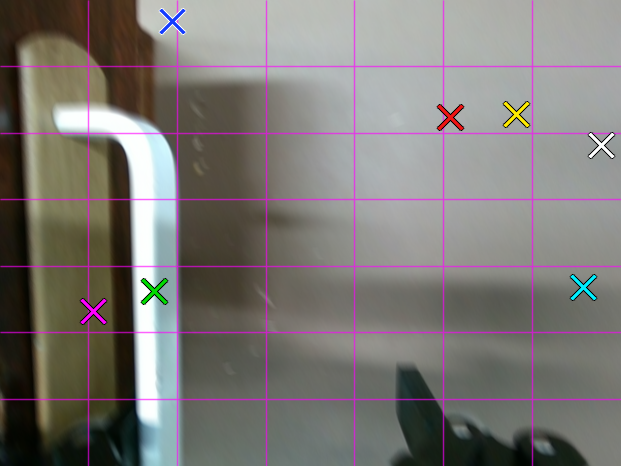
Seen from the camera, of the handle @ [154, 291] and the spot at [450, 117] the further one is the spot at [450, 117].
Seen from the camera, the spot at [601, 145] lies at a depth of 21.9cm.
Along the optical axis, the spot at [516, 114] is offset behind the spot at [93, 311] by 9.8cm.
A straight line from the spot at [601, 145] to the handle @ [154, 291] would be 25.2cm long.
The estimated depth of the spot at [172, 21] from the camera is 26.6cm.
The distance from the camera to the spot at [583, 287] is 22.9cm.
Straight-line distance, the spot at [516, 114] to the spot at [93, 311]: 24.4cm.
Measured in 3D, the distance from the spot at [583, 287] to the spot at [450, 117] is 13.3cm.
